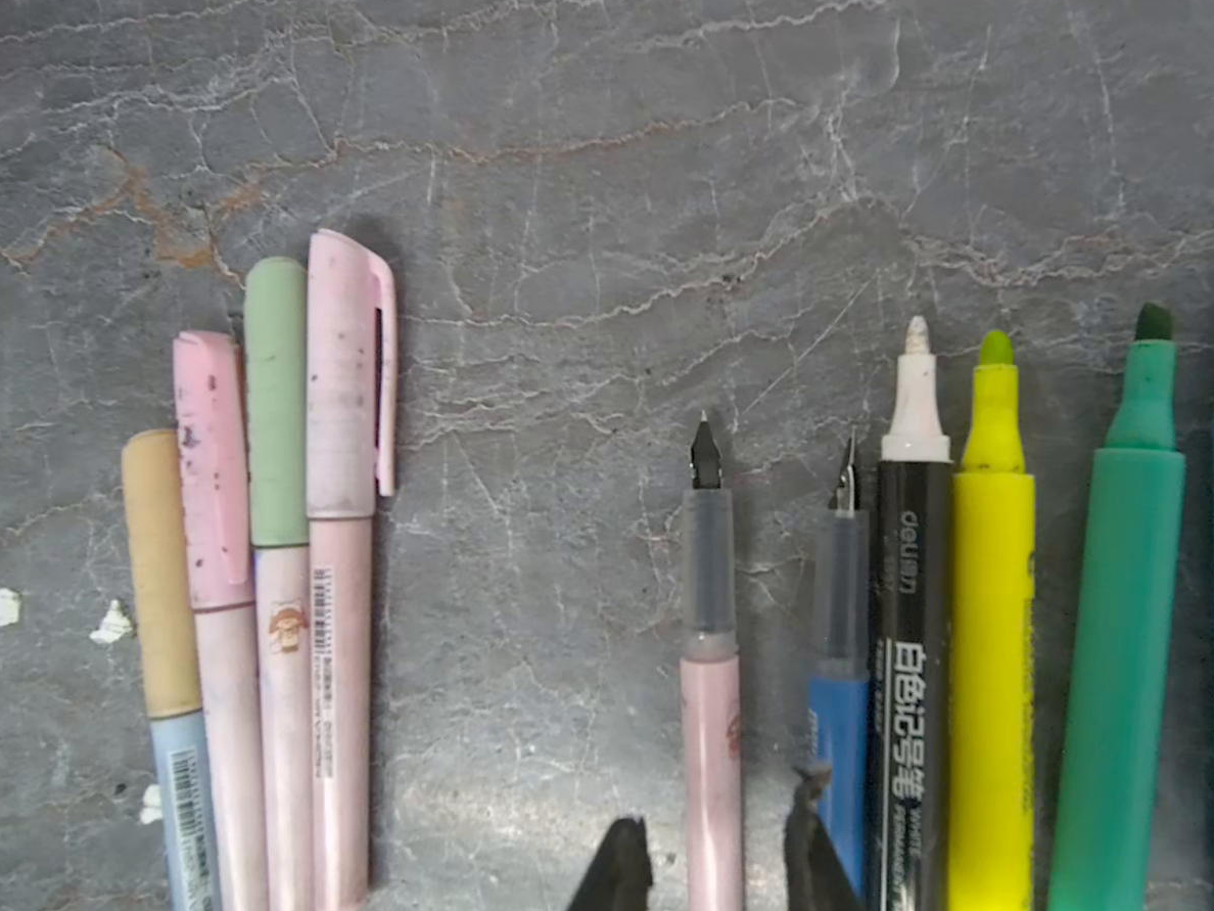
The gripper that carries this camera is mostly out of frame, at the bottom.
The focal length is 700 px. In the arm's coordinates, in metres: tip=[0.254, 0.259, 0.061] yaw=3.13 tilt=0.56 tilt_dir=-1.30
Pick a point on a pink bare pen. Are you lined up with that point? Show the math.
Pink bare pen: at (712, 776)
Going straight down, the gripper lands at: (738, 755)
Error right in the picture: about -0.005 m
Error up in the picture: about -0.003 m
Picture right, in the arm's axes = (cos(yaw), sin(yaw)) = (cos(3.13), sin(3.13)) = (-1.000, 0.012)
Picture up, in the arm's axes = (-sin(yaw), cos(yaw)) = (-0.012, -1.000)
Move = error right * picture right + error up * picture up = -0.005 * (-1.000, 0.012) + (-0.003) * (-0.012, -1.000) = (0.005, 0.003) m
Goal = tip + move = (0.254, 0.259) + (0.005, 0.003) = (0.259, 0.262) m
Distance to move = sqrt(0.005^2 + 0.003^2) = 0.006 m
Lined up (within 0.02 m)? 0.006 < 0.02, so yes
